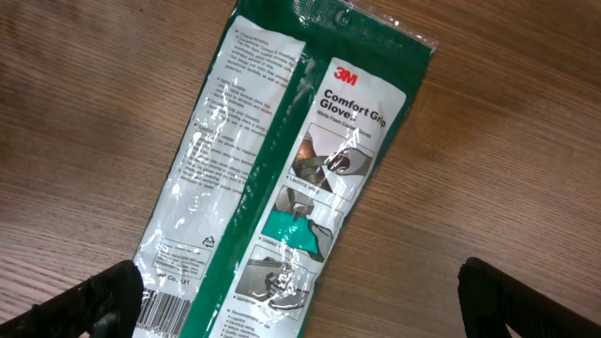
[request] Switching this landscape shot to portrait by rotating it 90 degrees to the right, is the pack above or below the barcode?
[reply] Below
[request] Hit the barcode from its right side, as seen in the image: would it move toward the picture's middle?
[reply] No
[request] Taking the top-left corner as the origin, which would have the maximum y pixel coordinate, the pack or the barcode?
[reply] The barcode
